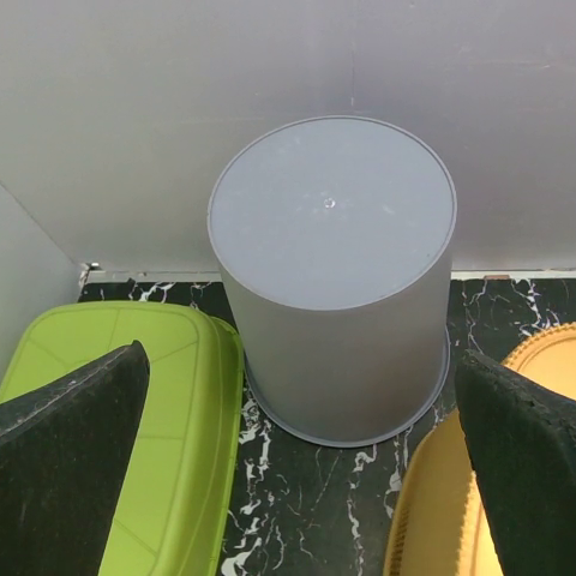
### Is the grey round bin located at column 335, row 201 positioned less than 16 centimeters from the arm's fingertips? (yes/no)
no

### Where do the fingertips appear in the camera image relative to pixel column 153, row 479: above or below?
above

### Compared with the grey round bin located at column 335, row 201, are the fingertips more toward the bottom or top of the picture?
bottom

